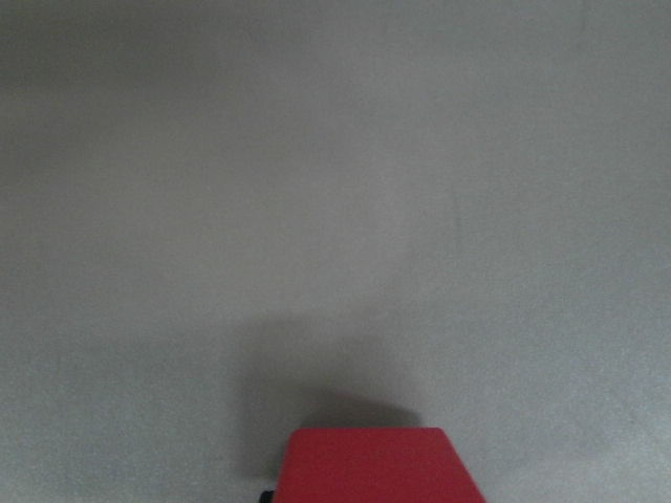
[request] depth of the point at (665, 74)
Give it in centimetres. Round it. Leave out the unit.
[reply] 18
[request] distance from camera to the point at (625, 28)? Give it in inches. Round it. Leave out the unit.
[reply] 7
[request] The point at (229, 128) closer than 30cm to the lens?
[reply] Yes
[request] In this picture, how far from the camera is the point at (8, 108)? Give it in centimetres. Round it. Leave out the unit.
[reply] 16
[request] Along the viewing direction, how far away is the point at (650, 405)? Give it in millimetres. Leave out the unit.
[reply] 172
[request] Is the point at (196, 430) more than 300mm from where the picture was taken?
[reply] No
